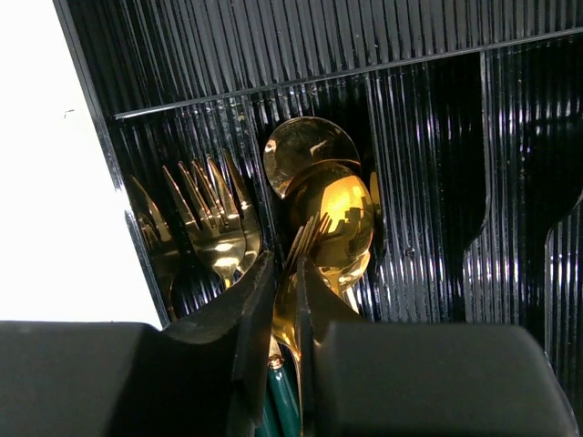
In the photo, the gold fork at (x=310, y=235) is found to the right of the gripper.
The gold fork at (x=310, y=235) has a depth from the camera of 0.15 m.
